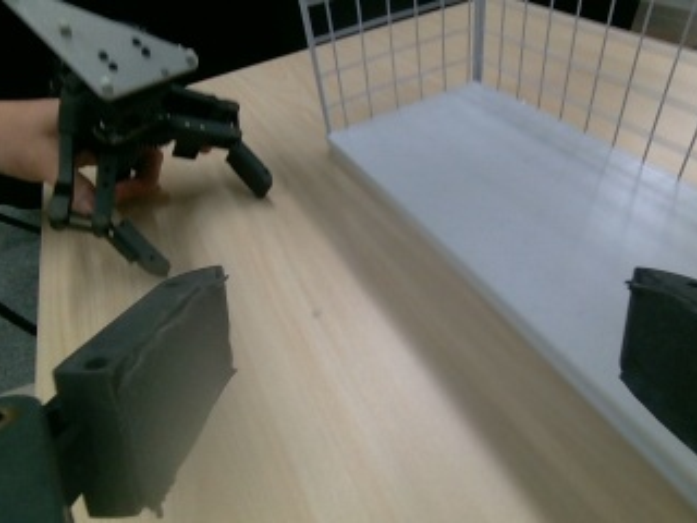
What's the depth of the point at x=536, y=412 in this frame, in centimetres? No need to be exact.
I'd estimate 21 cm.

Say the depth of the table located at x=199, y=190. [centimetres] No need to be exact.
39 cm or so.

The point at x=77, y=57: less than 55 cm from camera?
yes

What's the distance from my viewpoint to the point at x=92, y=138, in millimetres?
311 mm from the camera.

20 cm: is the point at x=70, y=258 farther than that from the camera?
yes

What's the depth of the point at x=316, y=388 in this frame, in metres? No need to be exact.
That's 0.24 m.

